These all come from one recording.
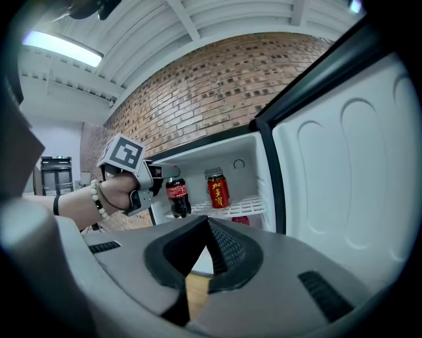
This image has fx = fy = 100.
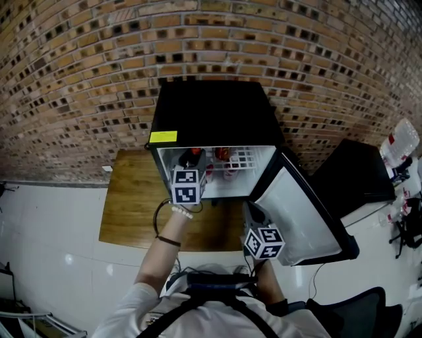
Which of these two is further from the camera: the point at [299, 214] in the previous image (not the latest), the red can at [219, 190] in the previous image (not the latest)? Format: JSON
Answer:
{"value": "red can at [219, 190] in the previous image (not the latest)"}
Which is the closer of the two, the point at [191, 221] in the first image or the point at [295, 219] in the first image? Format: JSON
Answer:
{"value": "point at [191, 221] in the first image"}
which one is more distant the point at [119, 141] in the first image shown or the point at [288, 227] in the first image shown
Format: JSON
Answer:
{"value": "point at [119, 141] in the first image shown"}
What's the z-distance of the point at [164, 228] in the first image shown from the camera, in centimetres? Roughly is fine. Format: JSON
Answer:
{"value_cm": 7}
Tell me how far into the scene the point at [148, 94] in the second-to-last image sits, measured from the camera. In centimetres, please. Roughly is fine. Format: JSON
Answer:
{"value_cm": 86}
